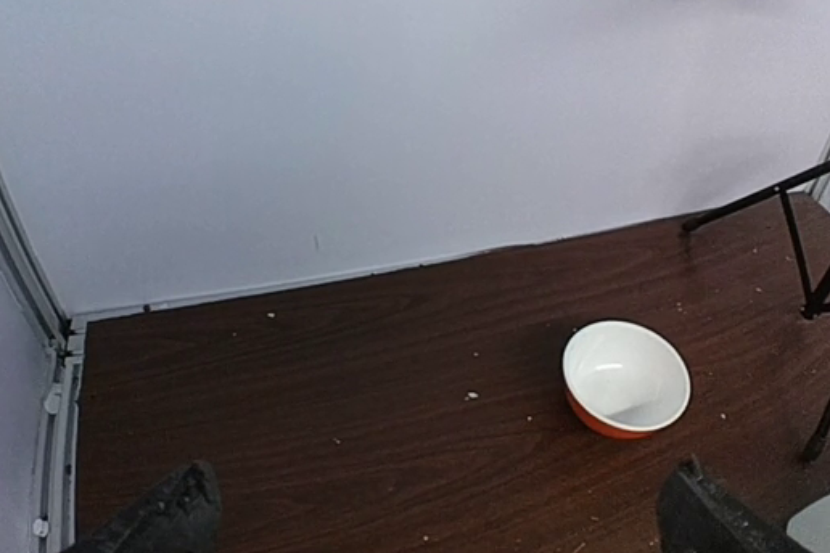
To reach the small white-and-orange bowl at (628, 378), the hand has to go right.
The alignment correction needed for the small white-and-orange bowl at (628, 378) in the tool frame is 0.17 metres right and 0.24 metres down.
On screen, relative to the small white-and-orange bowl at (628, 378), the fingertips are lower.
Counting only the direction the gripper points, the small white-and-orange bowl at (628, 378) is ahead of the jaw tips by 0.30 metres.
